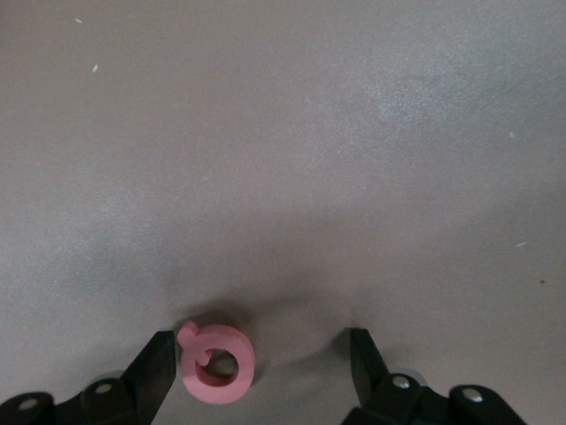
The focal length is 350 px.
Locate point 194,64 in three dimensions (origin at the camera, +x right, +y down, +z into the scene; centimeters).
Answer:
(-3.7, -6.2, 14.5)

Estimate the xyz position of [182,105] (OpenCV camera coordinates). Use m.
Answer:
(-0.043, -0.045, 0.146)

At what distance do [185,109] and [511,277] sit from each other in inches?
6.13

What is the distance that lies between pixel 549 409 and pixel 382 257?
3.89 inches

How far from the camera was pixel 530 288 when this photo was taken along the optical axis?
144 mm

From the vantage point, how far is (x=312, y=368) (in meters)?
0.153

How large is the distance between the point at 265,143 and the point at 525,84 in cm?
10.8

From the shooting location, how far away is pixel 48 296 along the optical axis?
157 mm

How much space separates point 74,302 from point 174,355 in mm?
53

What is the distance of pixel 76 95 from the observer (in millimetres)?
149

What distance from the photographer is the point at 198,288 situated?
0.153 m

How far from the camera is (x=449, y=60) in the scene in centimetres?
13.9

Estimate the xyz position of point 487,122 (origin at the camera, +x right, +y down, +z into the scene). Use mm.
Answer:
(84, -37, 140)

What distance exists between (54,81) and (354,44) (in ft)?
0.424

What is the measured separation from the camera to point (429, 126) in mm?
141

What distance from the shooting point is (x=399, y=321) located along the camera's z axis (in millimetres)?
148

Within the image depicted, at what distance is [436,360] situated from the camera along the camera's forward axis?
149mm

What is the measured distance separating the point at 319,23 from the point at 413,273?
111 mm
